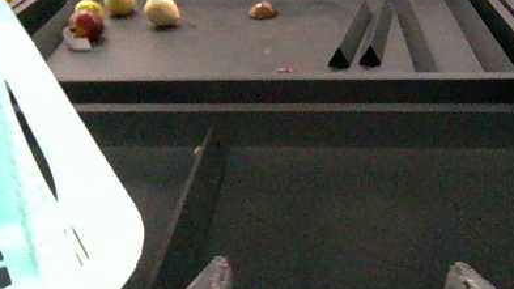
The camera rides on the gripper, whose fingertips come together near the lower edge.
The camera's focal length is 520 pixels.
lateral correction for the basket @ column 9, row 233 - Left.
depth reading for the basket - 42 cm.
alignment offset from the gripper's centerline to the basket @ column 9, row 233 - 24 cm to the left, then 19 cm down.
